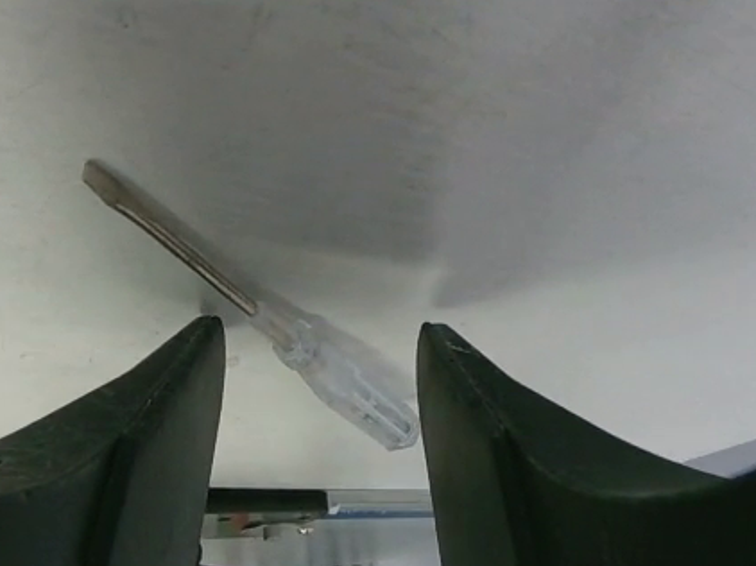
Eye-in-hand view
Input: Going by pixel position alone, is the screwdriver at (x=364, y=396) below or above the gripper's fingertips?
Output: below
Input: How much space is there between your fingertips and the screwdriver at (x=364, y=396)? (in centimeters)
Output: 4.0
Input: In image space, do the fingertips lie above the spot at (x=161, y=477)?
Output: yes
